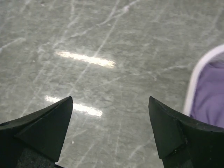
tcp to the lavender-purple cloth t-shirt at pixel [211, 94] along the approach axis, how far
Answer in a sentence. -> Projected onto the approach axis, the distance from the fingertips to the lavender-purple cloth t-shirt at pixel [211, 94] comes to 8.1 cm.
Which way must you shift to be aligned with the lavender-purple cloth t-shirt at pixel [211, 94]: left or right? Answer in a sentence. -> With the gripper as reference, the lavender-purple cloth t-shirt at pixel [211, 94] sits to the right.
